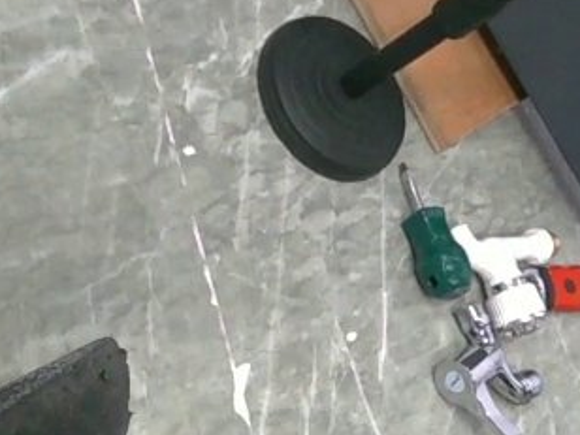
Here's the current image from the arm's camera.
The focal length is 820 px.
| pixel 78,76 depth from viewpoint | 17.1in |
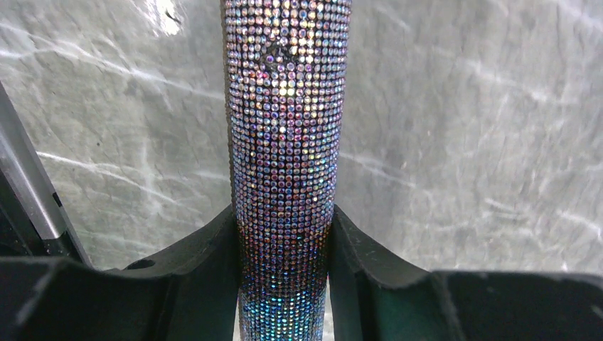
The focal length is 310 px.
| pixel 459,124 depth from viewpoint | 6.4in |
